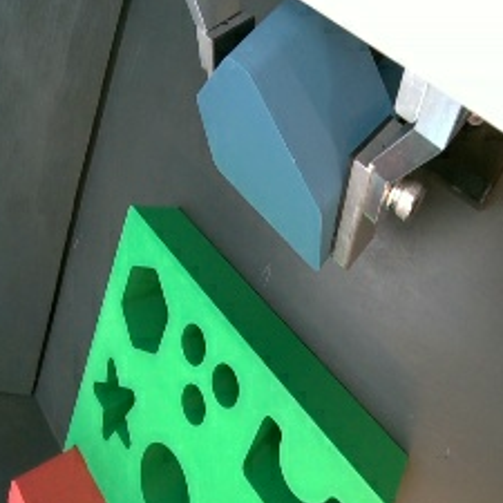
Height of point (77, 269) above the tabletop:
0.000m
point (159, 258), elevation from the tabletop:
0.049m
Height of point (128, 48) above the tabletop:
0.000m
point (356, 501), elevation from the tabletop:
0.049m
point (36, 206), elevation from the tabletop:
0.033m
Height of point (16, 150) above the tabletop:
0.054m
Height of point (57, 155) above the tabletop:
0.027m
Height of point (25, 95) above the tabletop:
0.055m
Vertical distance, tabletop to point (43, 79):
0.046m
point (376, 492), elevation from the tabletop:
0.048m
